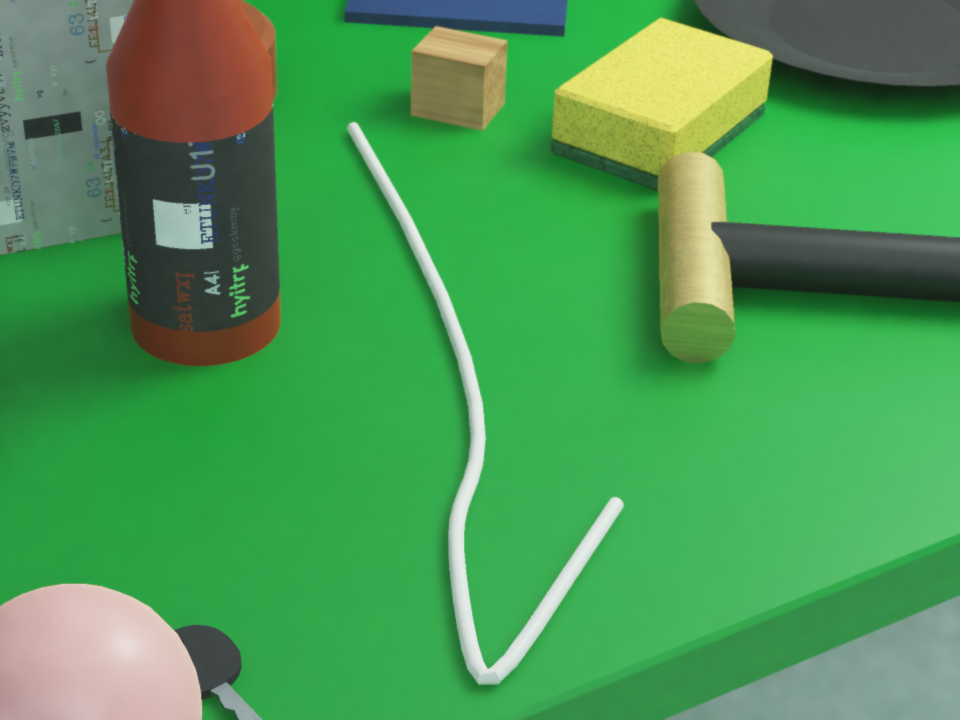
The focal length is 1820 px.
Prompt: Please report the distance between the lens and the block at 458,78. Report lengths in m.
Response: approx. 0.790 meters

Prompt: distance from camera to the spot at pixel 23,4 in m?
Response: approx. 0.651 meters

Prompt: Tell me which of the spot at pixel 153,239 and the sponge at 660,101 is more distant from the lens.
Response: the sponge at 660,101

Prompt: Is the spot at pixel 194,633 set back farther from the camera than the hammer at 772,260? Answer yes or no.
Response: no

Prompt: Determine the distance from the sponge at 660,101 to the hammer at 772,260. Report lengths in m.
Response: approx. 0.109 meters

Prompt: i need the depth for the spot at pixel 712,29
Report lengths in m.
Response: approx. 0.892 meters

